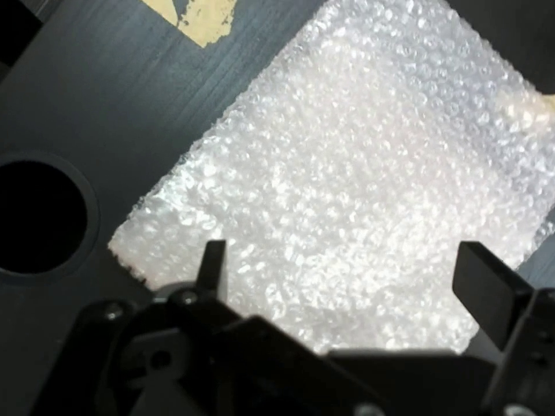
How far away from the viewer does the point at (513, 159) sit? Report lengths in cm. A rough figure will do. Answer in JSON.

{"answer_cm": 32}

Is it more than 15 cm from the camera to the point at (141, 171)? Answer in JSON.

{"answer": true}

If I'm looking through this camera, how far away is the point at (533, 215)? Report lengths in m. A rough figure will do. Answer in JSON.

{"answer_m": 0.32}

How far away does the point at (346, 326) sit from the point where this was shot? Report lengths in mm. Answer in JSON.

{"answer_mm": 302}

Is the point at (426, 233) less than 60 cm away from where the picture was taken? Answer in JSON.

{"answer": true}

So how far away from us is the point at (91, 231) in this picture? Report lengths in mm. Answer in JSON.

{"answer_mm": 279}

